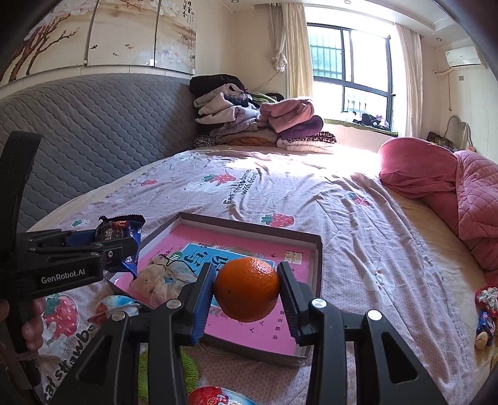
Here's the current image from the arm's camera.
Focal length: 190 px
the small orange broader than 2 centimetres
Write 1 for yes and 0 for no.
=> 1
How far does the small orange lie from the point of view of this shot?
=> 9.8 centimetres.
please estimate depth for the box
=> 36.5 centimetres.
